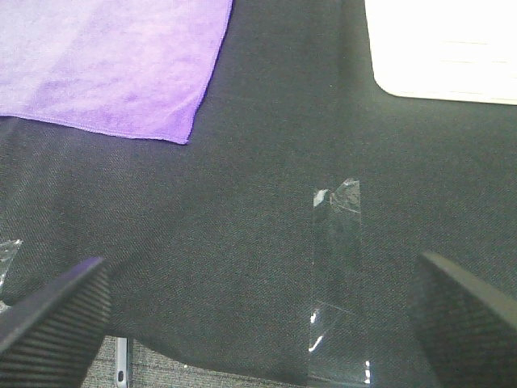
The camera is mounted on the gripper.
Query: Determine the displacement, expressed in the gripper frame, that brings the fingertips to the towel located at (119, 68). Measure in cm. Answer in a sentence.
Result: To land the fingertips on the towel, translate the gripper 15 cm left, 3 cm up and 39 cm forward.
